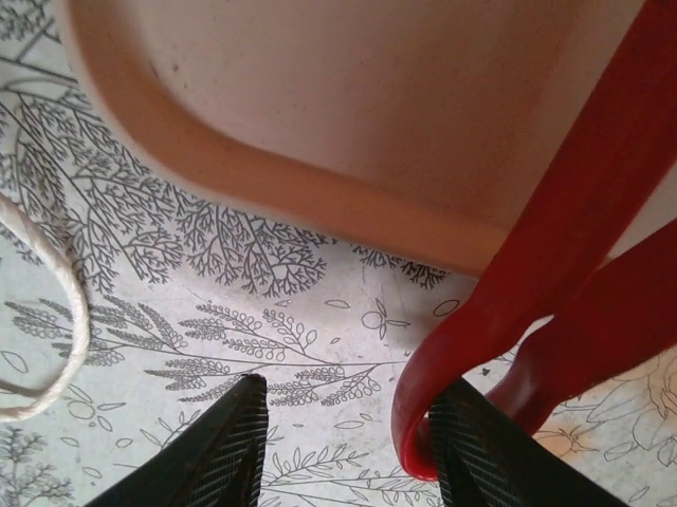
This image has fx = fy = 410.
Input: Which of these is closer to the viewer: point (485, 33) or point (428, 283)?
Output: Point (485, 33)
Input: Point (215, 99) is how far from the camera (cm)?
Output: 8.7 cm
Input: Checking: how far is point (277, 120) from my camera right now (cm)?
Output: 8.8 cm
